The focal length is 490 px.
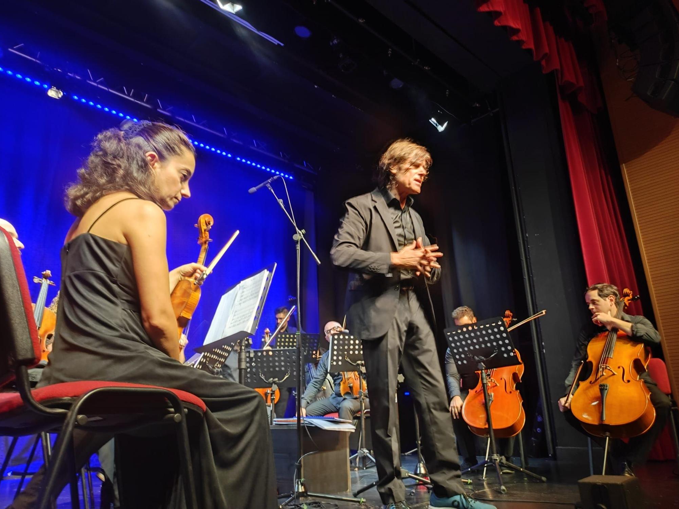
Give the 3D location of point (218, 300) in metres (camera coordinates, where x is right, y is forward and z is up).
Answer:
(-1.90, 7.64, -0.72)

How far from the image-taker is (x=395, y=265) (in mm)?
2498

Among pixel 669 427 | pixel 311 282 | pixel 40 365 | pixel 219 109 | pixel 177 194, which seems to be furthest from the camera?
pixel 311 282

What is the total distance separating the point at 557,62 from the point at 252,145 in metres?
4.73

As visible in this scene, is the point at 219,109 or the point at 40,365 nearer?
the point at 40,365

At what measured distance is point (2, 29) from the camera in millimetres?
5275

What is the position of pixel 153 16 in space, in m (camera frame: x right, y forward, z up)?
(-2.05, 5.38, 2.63)

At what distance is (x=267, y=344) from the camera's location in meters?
6.15

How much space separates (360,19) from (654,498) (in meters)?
4.95

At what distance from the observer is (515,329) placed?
586 cm

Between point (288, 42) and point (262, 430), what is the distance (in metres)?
5.08

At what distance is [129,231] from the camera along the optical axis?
153 cm

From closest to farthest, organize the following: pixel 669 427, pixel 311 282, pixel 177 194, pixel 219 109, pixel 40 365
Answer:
pixel 177 194
pixel 40 365
pixel 669 427
pixel 219 109
pixel 311 282

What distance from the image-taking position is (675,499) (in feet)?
9.21

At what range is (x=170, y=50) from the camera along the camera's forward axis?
5762mm

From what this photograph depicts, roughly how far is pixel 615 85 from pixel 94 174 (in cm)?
572

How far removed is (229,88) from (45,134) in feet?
7.95

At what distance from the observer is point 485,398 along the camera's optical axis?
3919 millimetres

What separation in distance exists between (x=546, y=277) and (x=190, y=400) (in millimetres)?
4789

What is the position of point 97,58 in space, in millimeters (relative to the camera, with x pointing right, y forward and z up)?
(-2861, 5763, 2319)

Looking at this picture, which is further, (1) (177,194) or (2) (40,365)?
(2) (40,365)

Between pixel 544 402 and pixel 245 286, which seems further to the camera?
pixel 544 402

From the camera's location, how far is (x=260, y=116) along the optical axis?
716 cm
